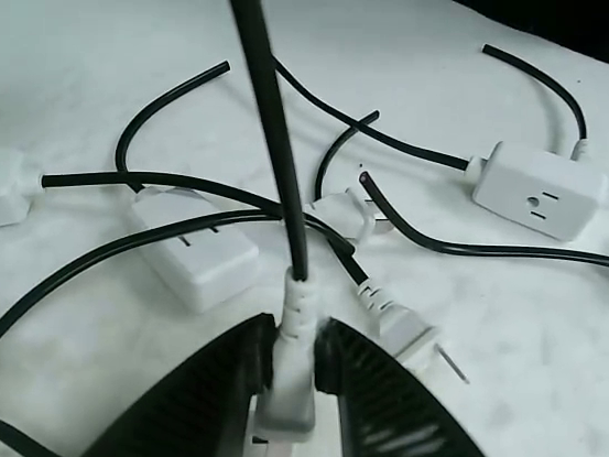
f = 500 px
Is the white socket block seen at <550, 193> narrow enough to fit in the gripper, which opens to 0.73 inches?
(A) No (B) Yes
A
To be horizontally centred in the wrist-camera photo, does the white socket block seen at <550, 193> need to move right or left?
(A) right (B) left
B
